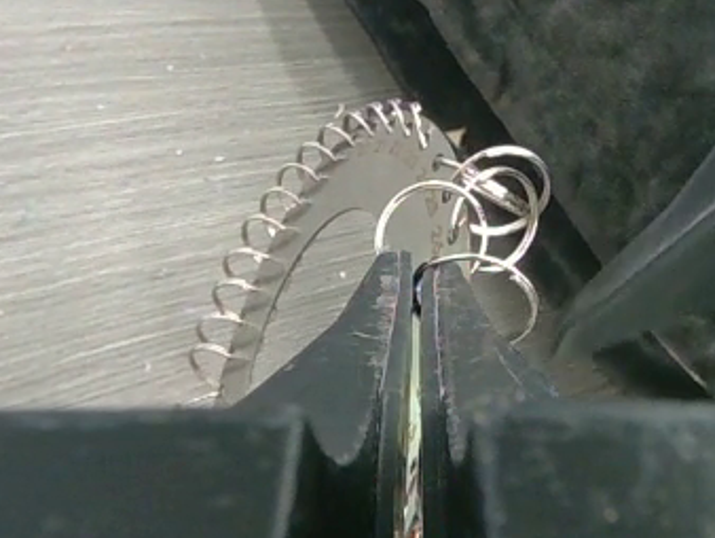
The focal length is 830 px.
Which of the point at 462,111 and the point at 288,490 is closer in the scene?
the point at 288,490

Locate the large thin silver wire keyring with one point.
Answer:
[381,225]

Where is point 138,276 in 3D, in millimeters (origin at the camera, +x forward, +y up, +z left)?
(404, -3, 103)

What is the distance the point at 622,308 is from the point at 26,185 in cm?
31.3

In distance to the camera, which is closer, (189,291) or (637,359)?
(189,291)

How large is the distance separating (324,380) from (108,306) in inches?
12.59

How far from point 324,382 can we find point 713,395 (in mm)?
316

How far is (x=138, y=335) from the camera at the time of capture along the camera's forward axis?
15.36 inches

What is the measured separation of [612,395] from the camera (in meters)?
0.477

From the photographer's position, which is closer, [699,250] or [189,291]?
[699,250]

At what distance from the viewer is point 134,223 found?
415 mm

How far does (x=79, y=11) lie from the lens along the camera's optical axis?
1.516 feet

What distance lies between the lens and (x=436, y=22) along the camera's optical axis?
0.424m

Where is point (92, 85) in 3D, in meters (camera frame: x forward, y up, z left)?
(0.444, 0.097, 0.140)

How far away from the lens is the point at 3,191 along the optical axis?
39.7 centimetres

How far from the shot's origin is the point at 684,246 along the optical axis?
17.3 centimetres

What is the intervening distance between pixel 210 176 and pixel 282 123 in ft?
0.200

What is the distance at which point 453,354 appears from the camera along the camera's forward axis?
9.8cm
